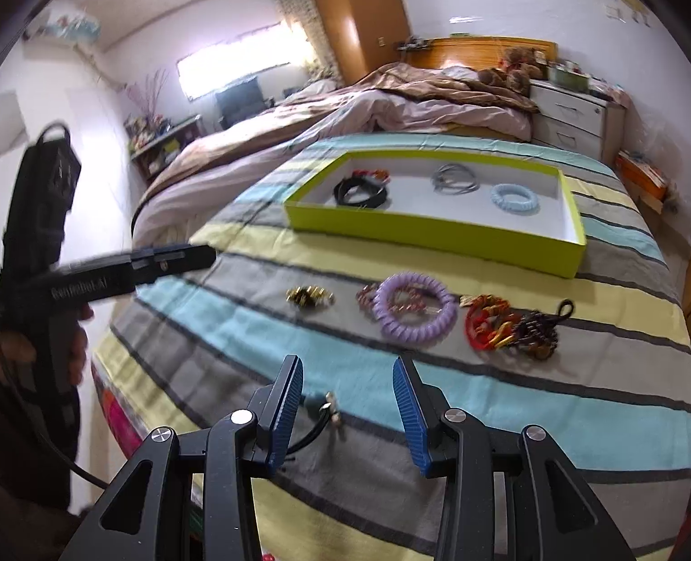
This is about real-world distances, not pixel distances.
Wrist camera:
What is the distance between pixel (343,520) and pixel (397,372), measured point to point? Answer in a sentence.
Pixel (397,372) lies at a distance from pixel (343,520) of about 81mm.
Which lies at a shorter distance from the camera: pixel (233,343) or pixel (137,335)? Answer in a sentence.
Checking pixel (233,343) against pixel (137,335), the one with less depth is pixel (233,343).
Compute the depth of pixel (404,58) in camera coordinates. Answer in a sentence.
The camera sees pixel (404,58) at a depth of 1808mm.
